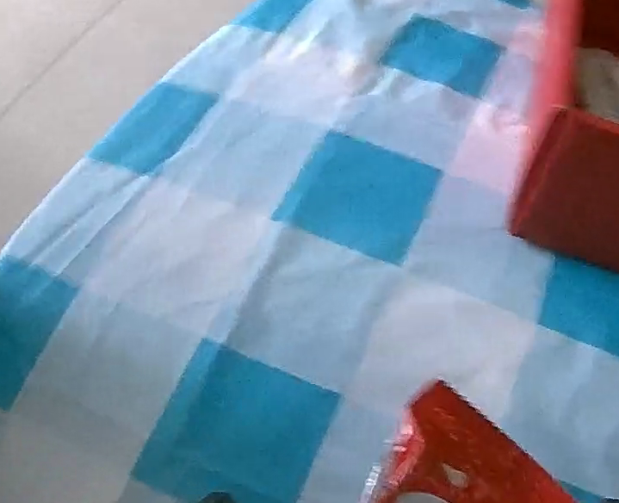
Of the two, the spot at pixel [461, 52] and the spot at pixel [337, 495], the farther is the spot at pixel [461, 52].
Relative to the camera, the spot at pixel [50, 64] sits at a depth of 29.4 inches.
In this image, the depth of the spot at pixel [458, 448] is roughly 6.4 inches.
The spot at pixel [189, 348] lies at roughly 8.9 inches from the camera.
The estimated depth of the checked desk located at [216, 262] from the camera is 9.7 inches.
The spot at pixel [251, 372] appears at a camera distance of 8.7 inches.
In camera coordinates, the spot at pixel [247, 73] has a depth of 12.1 inches.
